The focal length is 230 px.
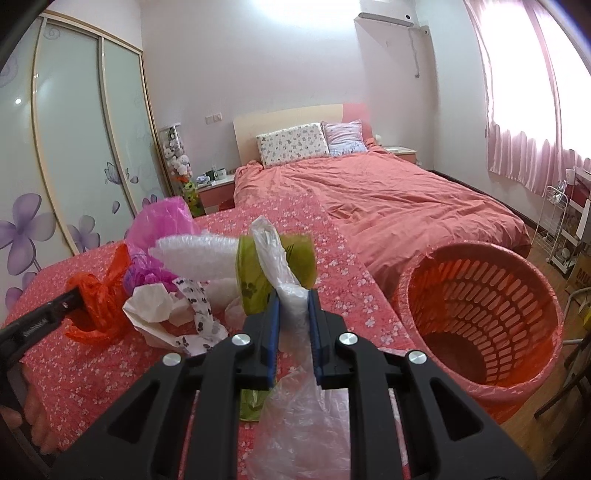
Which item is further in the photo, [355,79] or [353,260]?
[355,79]

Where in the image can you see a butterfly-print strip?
[199, 314]

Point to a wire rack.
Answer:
(557, 229)

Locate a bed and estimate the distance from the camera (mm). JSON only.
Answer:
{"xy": [388, 199], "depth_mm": 1110}

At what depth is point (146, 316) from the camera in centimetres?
19.2

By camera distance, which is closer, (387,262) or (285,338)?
(285,338)

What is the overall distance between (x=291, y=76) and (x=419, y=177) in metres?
1.714

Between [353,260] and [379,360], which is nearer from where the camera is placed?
[379,360]

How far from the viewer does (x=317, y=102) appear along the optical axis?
2147 mm

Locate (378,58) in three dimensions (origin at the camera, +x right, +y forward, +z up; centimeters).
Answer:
(101.4, 192.3, 220.3)

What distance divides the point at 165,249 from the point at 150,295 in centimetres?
10.0

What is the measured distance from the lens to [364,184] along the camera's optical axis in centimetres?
136.0

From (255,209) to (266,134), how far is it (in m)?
1.844

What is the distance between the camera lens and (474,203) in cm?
89.0

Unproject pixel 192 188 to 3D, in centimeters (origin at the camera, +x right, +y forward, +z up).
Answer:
(-108.4, 222.3, 56.5)

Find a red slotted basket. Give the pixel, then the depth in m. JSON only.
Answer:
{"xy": [480, 314], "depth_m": 0.319}

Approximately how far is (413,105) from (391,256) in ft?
8.874

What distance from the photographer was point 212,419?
0.136 ft

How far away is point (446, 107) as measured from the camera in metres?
2.044

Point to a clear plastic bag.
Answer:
(280, 266)

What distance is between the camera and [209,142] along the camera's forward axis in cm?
217.2

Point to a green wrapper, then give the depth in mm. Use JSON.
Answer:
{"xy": [255, 273], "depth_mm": 133}

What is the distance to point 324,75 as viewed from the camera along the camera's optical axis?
200.0 cm
